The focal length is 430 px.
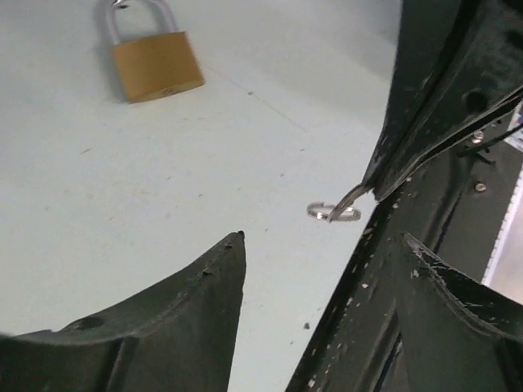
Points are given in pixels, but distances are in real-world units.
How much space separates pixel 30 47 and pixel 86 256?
0.18 metres

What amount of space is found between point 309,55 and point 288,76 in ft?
0.11

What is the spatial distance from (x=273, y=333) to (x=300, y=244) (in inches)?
3.14

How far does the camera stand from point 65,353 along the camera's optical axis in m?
0.05

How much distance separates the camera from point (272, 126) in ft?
1.33

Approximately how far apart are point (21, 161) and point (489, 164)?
1.432 feet

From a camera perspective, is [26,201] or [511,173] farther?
[511,173]

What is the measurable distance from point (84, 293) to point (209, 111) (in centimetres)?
18.1

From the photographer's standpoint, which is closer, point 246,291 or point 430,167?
point 246,291

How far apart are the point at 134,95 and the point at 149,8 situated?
0.09 meters

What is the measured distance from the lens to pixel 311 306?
1.255 ft

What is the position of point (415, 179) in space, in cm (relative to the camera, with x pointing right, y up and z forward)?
(15.6, 1.7, 41.9)

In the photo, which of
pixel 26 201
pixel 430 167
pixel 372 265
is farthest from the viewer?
pixel 430 167

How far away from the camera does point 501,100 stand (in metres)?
0.12

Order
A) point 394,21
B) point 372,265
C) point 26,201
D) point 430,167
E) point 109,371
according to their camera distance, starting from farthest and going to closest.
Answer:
point 394,21 > point 430,167 > point 372,265 > point 26,201 > point 109,371

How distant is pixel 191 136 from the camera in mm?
390

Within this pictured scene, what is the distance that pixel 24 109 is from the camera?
370mm

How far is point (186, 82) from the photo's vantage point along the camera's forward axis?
0.38 m

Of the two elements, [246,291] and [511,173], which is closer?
[246,291]

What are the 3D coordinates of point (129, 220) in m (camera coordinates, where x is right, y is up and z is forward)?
(-0.106, -0.020, 0.370)

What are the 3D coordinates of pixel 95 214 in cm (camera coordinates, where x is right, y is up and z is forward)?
(-13.1, -1.5, 36.6)

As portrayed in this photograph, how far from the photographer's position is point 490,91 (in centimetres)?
12.3

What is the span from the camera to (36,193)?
36.1cm
